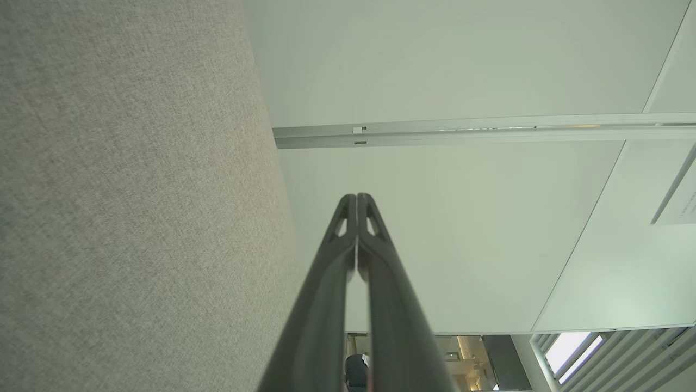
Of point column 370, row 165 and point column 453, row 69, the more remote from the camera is point column 370, row 165.
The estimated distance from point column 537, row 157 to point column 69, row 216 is 0.920 m.
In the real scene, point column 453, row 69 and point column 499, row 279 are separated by 0.822 m, point to point.
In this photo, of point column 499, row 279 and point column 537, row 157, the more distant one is point column 499, row 279.
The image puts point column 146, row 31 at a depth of 0.166 m.
